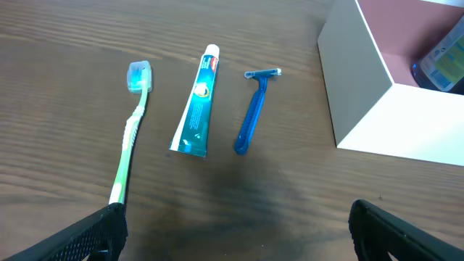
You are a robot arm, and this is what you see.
Prompt: how far is the blue razor off the gripper centerline, left or right?
Response: The side-to-side move that centers the gripper on the blue razor is 3.2 centimetres right.

Prompt: What is the lateral distance, with direction, from the gripper tips to the toothpaste tube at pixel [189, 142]?
Response: The off-center distance of the toothpaste tube from the gripper centerline is 4.0 centimetres left.

Prompt: Is the robot's tool lined up with the green toothbrush, allowing 4.3 centimetres of error?
Response: No.

Prompt: how far do the fingers have to go forward to get to the blue razor
Response: The remaining forward travel before the fingers are even with the blue razor is 21.6 centimetres.

